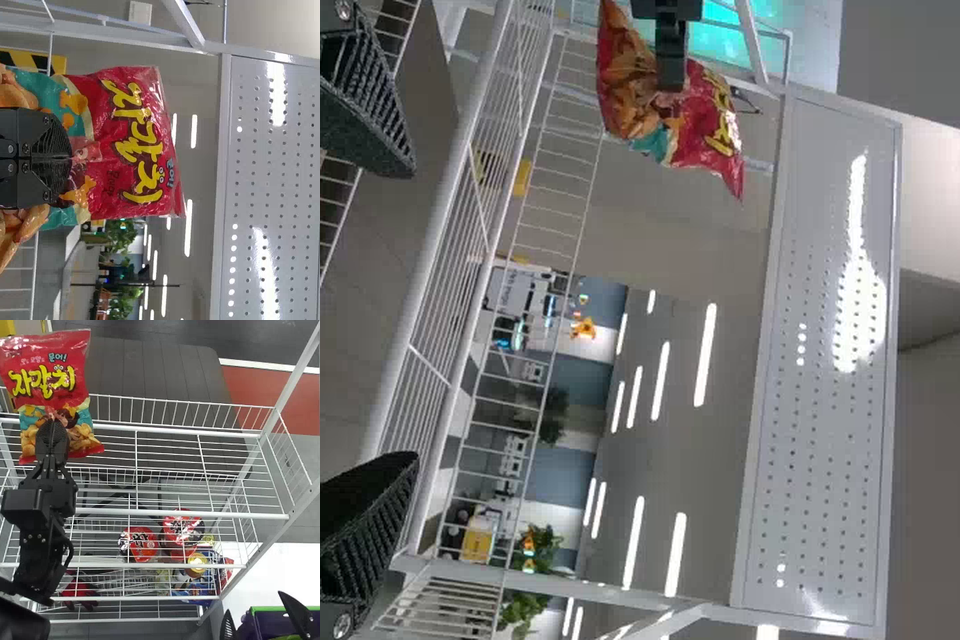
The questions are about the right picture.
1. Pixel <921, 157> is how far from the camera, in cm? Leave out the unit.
207.7
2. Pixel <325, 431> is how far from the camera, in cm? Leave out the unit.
70.8
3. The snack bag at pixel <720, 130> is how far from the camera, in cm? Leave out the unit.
58.1
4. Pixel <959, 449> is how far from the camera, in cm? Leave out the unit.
221.0
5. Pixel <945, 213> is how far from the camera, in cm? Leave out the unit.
202.0
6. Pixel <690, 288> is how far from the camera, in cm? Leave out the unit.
245.0
